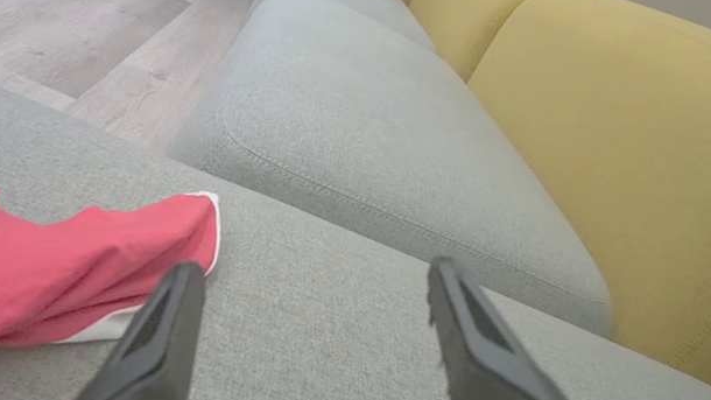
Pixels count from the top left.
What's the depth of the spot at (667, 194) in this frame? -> About 785mm.
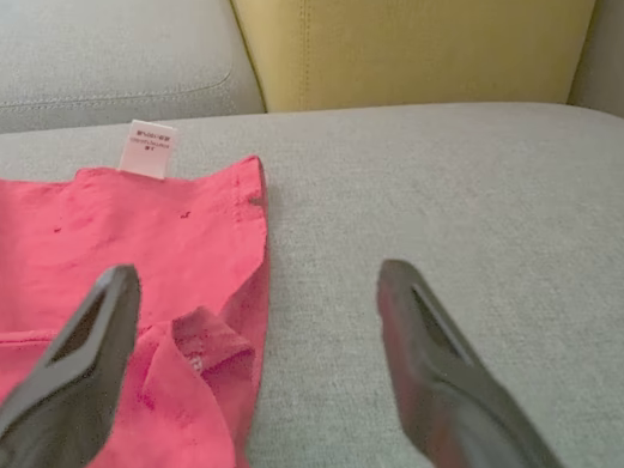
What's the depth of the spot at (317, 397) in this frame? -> About 226mm.
